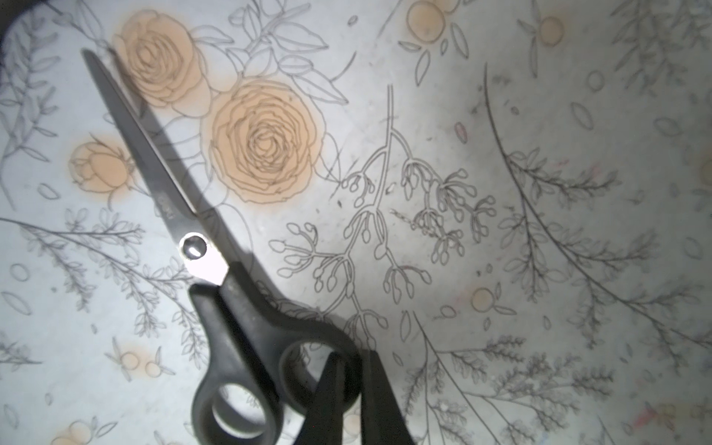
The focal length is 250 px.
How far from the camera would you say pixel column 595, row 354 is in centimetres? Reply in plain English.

10.0 centimetres, roughly.

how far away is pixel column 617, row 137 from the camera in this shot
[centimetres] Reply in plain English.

Its depth is about 8.8 centimetres.

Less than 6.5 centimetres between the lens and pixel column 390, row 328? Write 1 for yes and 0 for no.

0

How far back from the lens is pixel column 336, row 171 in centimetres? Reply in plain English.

8.7 centimetres.

